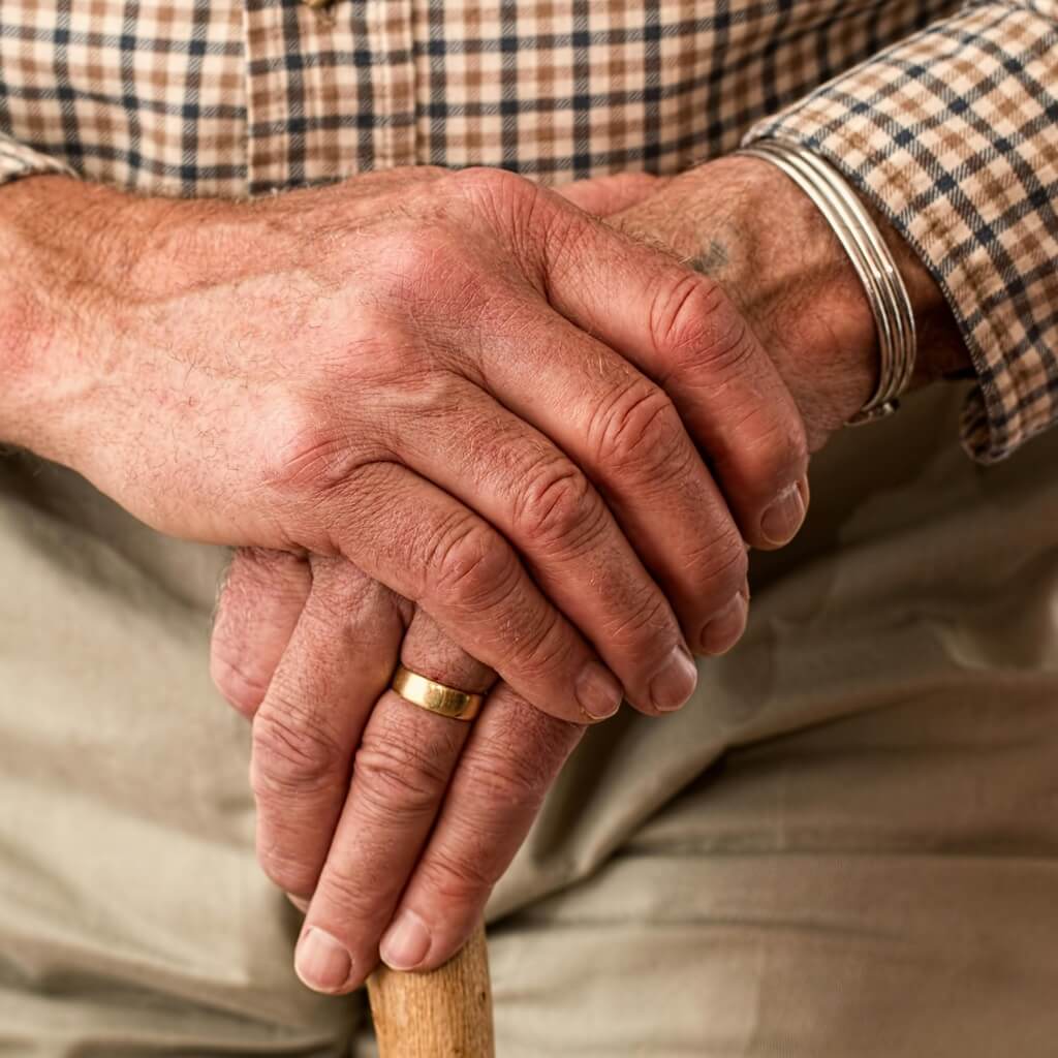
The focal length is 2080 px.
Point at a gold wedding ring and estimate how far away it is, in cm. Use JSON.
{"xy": [436, 695], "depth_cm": 48.0}
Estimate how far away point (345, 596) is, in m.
0.48
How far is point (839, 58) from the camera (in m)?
0.57
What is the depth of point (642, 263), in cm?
47.4
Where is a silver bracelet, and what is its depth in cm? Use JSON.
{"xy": [865, 267], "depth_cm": 50.7}
